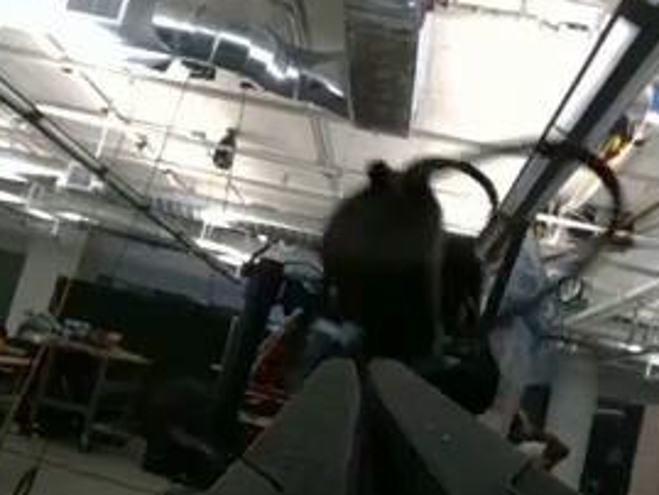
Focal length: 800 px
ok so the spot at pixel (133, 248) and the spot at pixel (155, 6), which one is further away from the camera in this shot The spot at pixel (133, 248).
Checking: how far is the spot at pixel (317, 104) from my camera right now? 4.11 metres.
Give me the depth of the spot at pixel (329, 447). 0.08 metres.
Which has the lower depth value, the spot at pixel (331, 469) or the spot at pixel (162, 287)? The spot at pixel (331, 469).
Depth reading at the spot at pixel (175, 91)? 5.18 metres.
